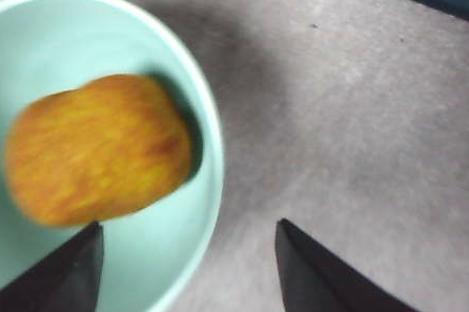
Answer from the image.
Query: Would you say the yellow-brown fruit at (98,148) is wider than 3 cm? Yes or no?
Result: Yes
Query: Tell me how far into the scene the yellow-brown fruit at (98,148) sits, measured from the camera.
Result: Around 16.2 cm
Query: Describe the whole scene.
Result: A pale mint-green bowl sits on a mottled grey surface at the left, holding a lumpy orange-brown item that looks like food. Two dark gripper fingers reach in from the bottom edge, and the rest of the grey surface is mostly empty. The image is somewhat blurry.
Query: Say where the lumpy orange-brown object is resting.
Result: In the pale green bowl.
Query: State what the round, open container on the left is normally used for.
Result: It is normally used for holding food or other small items.
